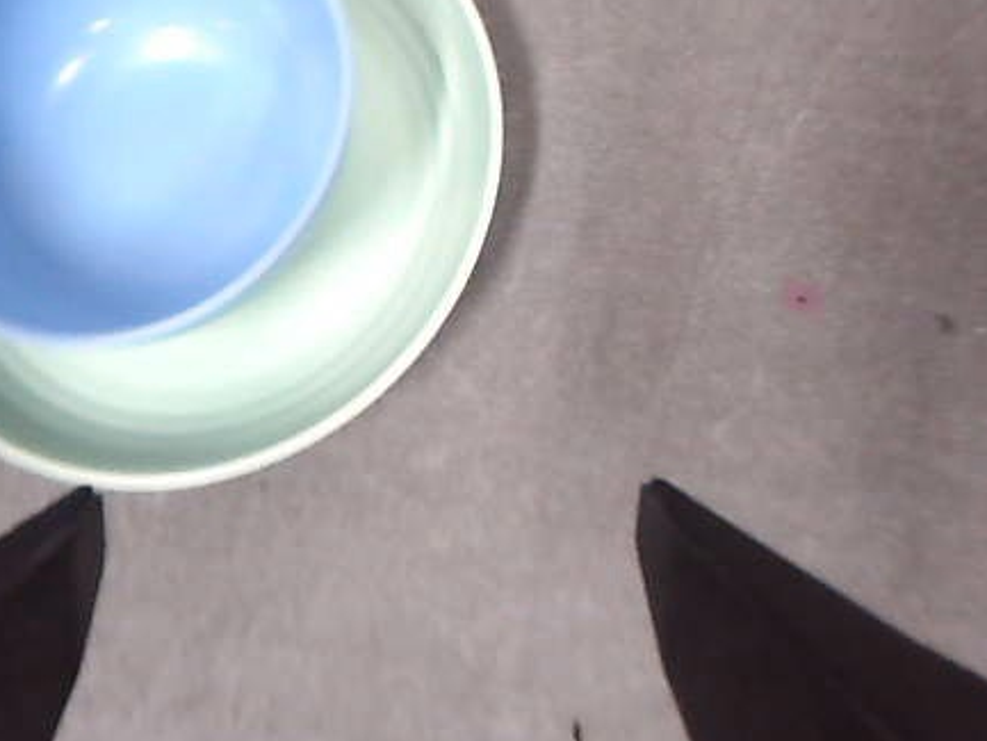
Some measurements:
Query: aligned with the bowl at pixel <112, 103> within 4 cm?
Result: nope
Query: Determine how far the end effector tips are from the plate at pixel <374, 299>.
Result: 18.7 cm
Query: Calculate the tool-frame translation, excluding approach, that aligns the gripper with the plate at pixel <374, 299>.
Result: right by 0.1 cm, down by 4.8 cm
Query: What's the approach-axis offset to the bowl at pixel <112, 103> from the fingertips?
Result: 23.9 cm
